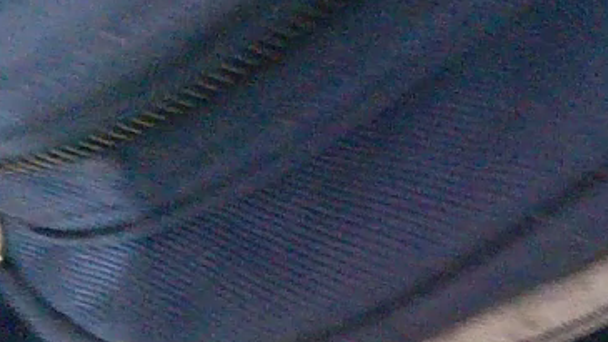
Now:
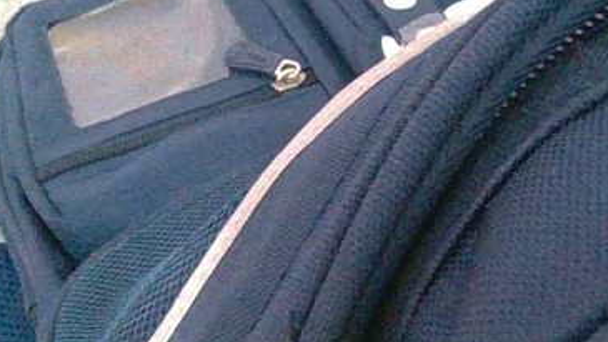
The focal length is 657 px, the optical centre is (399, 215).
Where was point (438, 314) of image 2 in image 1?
moved
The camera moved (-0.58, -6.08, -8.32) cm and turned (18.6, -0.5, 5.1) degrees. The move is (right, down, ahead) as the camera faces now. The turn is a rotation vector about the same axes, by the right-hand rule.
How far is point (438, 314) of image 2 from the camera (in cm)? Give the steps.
Same point in image 1: it moved, so can't triangulate
Depth ≈ 7.0 cm
